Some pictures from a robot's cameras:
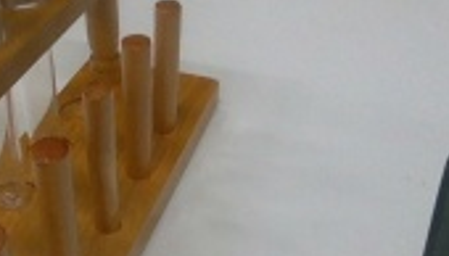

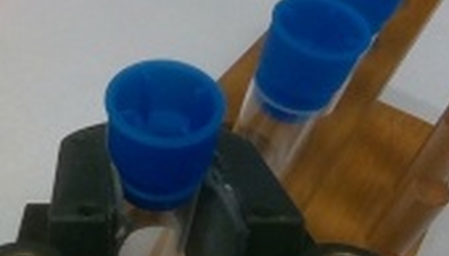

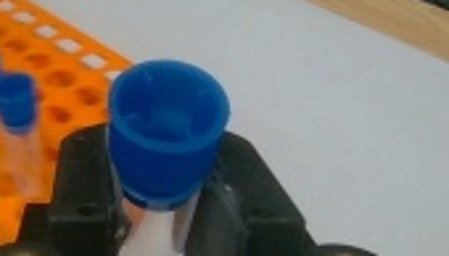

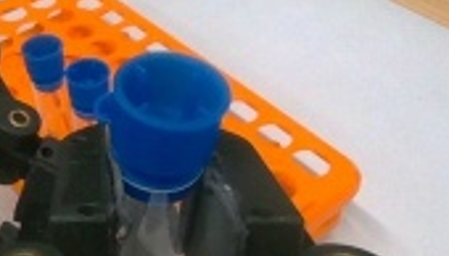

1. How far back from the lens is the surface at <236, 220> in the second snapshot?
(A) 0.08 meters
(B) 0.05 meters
A
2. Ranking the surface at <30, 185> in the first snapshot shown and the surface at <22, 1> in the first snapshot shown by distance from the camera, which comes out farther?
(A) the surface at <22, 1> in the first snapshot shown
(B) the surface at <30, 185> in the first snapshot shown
B
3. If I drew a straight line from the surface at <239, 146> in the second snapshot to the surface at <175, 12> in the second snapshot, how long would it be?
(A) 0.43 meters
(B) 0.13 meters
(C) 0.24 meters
C
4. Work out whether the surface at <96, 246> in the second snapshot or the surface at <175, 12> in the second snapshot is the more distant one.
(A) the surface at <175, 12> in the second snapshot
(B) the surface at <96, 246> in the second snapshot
A
